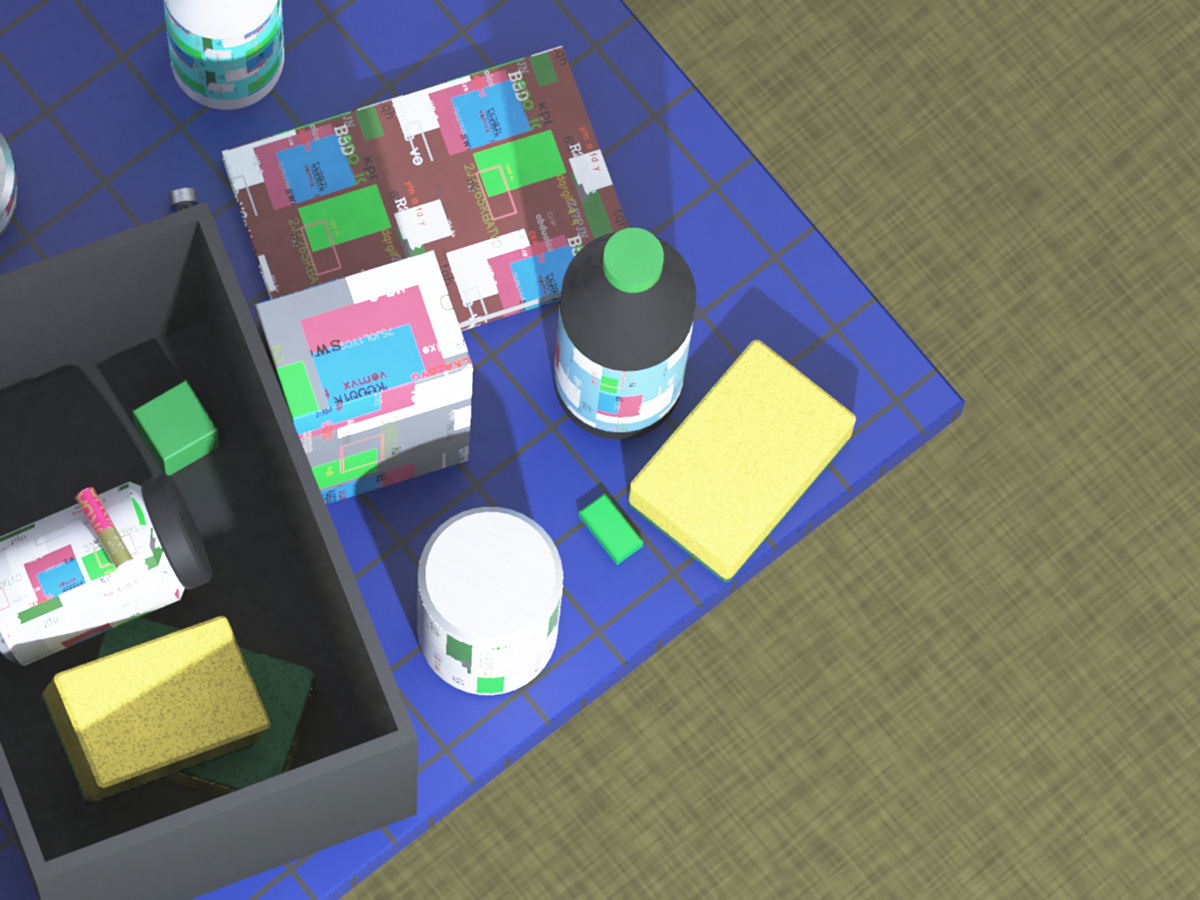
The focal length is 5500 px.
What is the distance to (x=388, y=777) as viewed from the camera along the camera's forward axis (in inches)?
109.15

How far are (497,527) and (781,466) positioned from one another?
17.7 cm

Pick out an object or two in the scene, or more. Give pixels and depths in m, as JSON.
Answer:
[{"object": "bottle", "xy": [623, 334], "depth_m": 2.792}, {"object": "sponge", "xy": [741, 460], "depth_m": 2.903}]

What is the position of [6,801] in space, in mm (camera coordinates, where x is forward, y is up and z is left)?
(2701, -173, 291)

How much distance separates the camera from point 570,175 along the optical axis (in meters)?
2.968

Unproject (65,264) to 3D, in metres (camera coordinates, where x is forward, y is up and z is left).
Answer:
(2.780, 0.094, 0.270)

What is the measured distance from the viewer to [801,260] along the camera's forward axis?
9.758 feet

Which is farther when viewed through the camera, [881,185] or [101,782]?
[881,185]

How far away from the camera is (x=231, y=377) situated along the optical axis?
2.940 meters

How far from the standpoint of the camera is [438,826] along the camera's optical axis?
12.208 ft

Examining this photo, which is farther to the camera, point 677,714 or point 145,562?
point 677,714

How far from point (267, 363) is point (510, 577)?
0.167 meters

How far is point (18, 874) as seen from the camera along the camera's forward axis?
9.394ft

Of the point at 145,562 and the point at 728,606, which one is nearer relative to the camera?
the point at 145,562

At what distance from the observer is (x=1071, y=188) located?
3867mm

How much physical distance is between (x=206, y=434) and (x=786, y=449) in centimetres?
30.6

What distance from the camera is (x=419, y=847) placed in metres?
3.716

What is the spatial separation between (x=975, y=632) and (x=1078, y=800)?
0.136 meters
